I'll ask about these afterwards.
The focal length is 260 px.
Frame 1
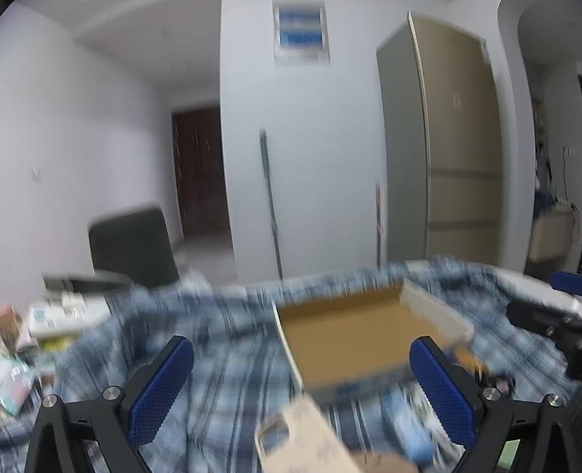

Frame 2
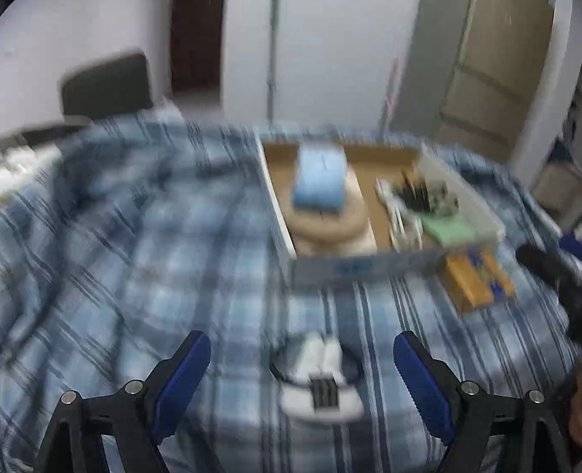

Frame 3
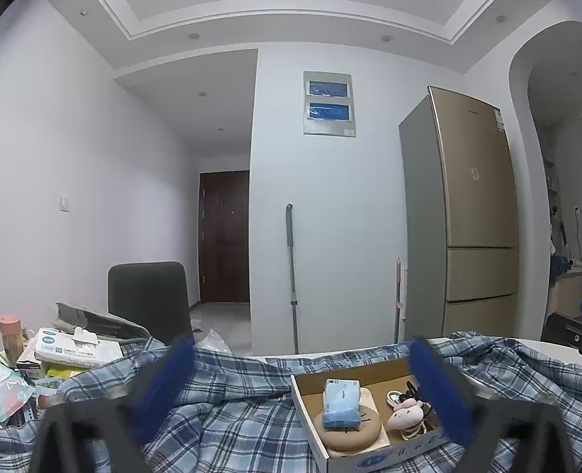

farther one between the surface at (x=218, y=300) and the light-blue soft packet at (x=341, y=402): the surface at (x=218, y=300)
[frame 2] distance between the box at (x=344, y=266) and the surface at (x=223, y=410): 12.2 cm
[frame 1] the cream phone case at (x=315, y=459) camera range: 13.4 cm
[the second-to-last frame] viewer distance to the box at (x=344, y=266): 17.2 cm
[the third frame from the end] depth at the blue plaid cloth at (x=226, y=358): 32.7 cm
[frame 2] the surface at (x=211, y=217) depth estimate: 24.8 cm
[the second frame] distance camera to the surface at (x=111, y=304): 15.2 cm
